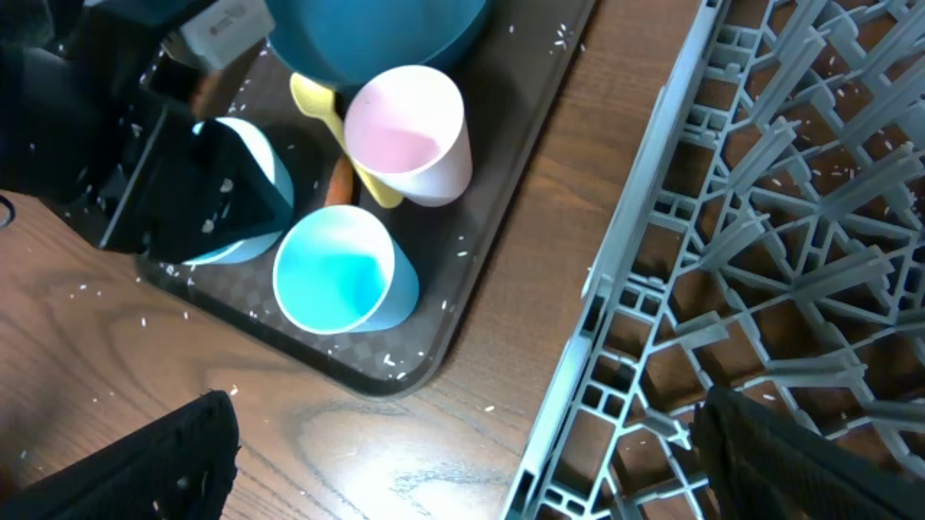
1. Which half of a mirrored copy of this photo contains the part of the grey rack near x=827, y=226, left or right?
[1] left
[2] right
[1] left
2. If the grey rack near x=827, y=226 slid sideways at a constant speed, which way, left or right, would get it out of the photo sooner?
[1] right
[2] left
[1] right
